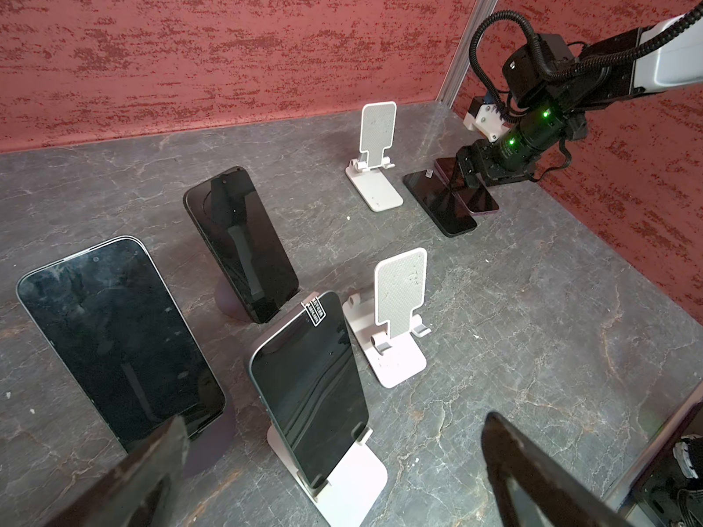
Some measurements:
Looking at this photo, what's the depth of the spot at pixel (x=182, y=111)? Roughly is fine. Roughly 53 centimeters from the viewpoint.
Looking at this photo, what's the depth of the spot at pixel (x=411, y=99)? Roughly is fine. Roughly 80 centimeters from the viewpoint.
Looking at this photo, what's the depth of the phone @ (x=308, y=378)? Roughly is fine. Roughly 19 centimeters from the viewpoint.
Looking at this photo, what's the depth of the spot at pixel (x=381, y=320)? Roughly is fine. Roughly 31 centimeters from the viewpoint.
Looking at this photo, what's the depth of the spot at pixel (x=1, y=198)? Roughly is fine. Roughly 37 centimeters from the viewpoint.
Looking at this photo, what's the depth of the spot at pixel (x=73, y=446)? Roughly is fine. Roughly 25 centimeters from the viewpoint.
